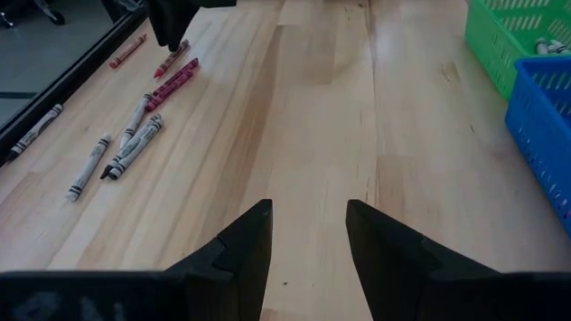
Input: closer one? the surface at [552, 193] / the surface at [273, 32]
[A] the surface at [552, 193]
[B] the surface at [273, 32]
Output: [A]
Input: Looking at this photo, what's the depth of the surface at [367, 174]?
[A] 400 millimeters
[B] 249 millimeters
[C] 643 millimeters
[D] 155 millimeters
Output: [B]
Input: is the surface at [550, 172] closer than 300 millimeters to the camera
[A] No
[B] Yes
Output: [B]
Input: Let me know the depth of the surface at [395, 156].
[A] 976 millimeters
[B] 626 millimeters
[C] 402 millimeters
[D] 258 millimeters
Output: [D]
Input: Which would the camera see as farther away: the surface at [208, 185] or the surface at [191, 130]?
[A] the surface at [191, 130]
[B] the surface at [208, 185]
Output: [A]
